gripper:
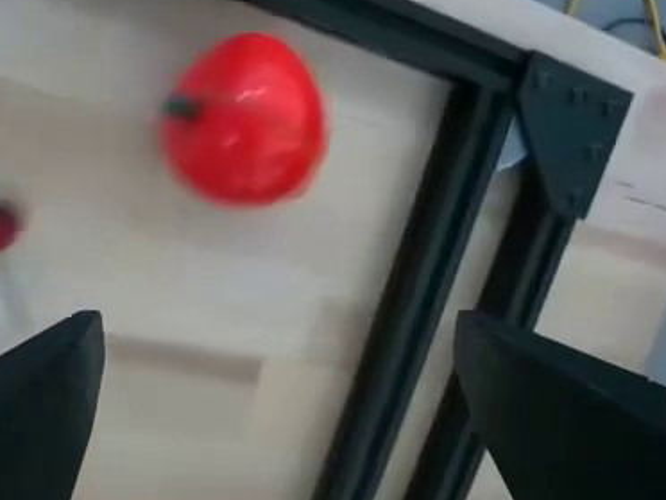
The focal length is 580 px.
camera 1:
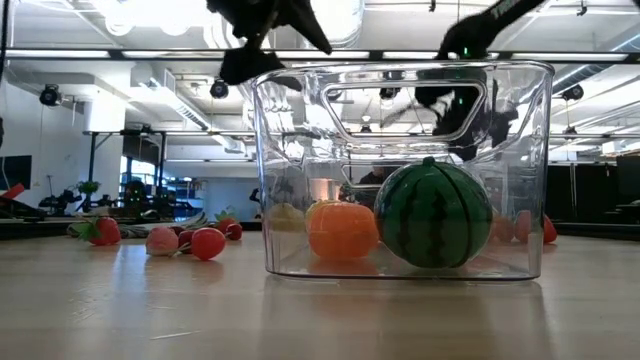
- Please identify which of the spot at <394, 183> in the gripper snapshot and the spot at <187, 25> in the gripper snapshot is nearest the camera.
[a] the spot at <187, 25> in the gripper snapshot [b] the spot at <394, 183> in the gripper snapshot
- a
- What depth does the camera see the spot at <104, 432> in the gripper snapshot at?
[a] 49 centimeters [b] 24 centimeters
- b
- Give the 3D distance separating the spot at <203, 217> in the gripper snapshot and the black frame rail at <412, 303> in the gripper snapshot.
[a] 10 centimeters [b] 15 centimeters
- a
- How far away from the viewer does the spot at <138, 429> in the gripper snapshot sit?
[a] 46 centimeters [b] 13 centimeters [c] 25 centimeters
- c
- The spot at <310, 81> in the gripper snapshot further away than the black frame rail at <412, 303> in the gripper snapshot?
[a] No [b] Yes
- a
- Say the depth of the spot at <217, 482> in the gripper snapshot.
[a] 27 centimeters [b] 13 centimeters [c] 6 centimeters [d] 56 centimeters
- a
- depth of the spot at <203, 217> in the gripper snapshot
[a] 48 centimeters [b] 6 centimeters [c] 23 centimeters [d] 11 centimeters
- c
